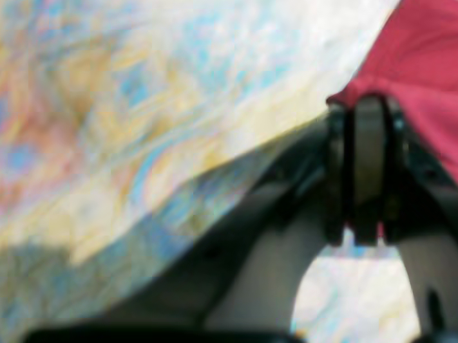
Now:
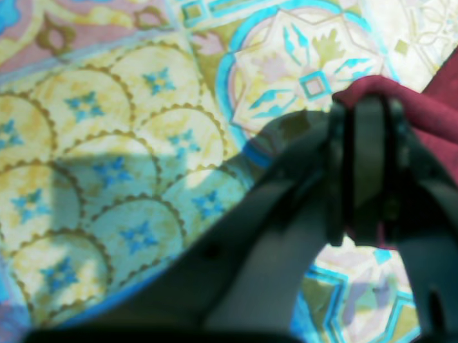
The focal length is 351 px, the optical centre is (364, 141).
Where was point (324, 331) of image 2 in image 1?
out of view
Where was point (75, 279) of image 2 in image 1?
out of view
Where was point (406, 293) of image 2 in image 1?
hidden
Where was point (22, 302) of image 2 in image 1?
out of view
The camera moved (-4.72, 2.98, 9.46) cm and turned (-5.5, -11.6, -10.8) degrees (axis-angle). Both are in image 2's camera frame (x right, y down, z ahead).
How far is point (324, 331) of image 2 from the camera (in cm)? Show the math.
In image 1: out of view, so can't triangulate
Estimated depth ≈ 15.8 cm
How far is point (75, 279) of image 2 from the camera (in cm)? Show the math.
In image 1: out of view, so can't triangulate
Estimated depth ≈ 13.2 cm
